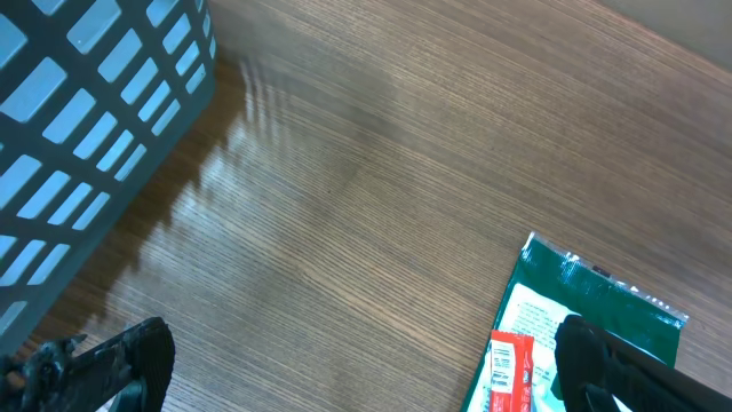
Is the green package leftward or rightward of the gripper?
right
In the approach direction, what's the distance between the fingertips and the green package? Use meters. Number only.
0.165
